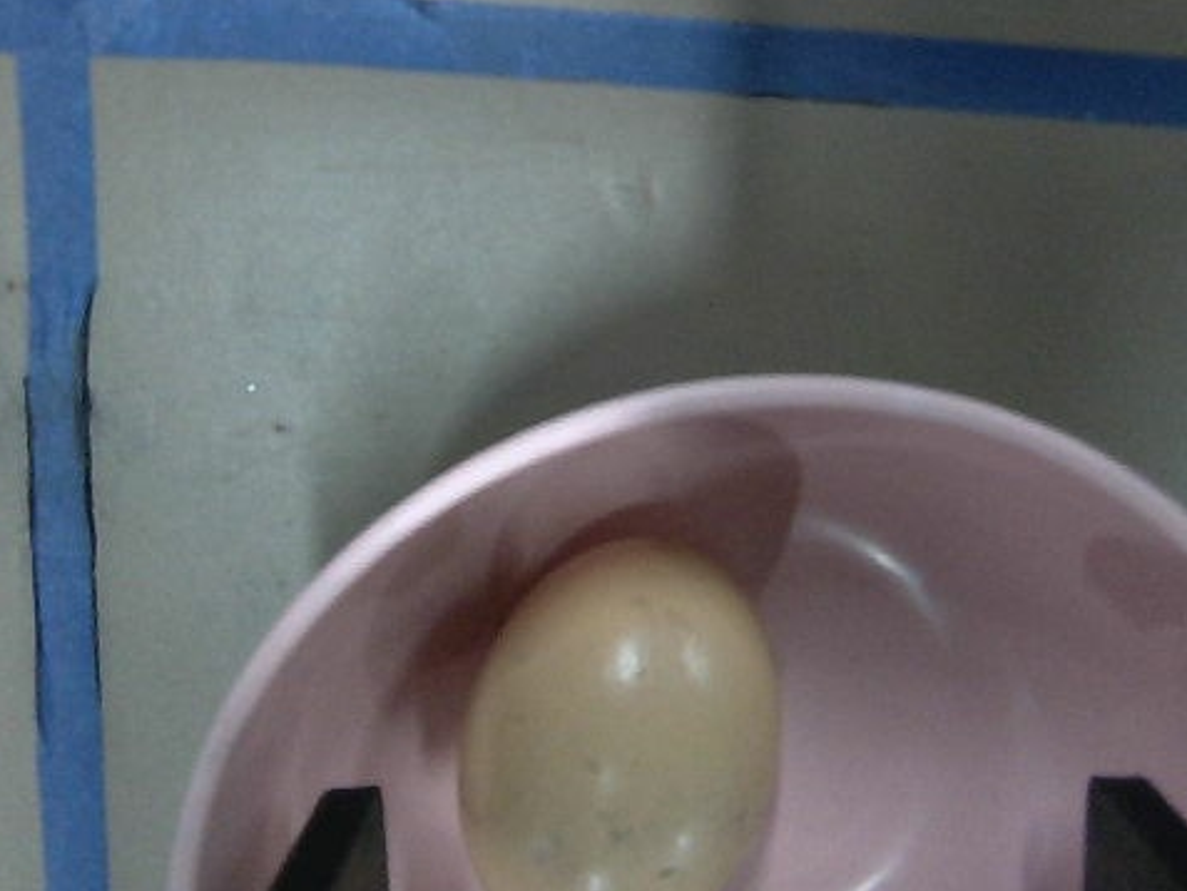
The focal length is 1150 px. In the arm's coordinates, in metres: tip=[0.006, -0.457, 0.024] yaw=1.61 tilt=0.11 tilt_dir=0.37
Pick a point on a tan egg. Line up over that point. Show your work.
Tan egg: at (618, 740)
Spot straight below the gripper: (725, 810)
Error right in the image ≈ -0.015 m
Error up in the image ≈ 0.018 m
Image right, in the arm's axes = (cos(yaw), sin(yaw)) = (cos(1.61), sin(1.61)) = (-0.039, 0.999)
Image up, in the arm's axes = (-sin(yaw), cos(yaw)) = (-0.999, -0.039)
Move = error right · image right + error up · image up = -0.015 · (-0.039, 0.999) + 0.018 · (-0.999, -0.039) = (-0.017, -0.016) m
Target = tip + move = (0.006, -0.457) + (-0.017, -0.016) = (-0.011, -0.473) m
Length of the move = √((-0.017)² + (-0.016)²) = 0.023 m
Lined up to begin with (within 0.02 m)? 0.023 ≥ 0.02, so no
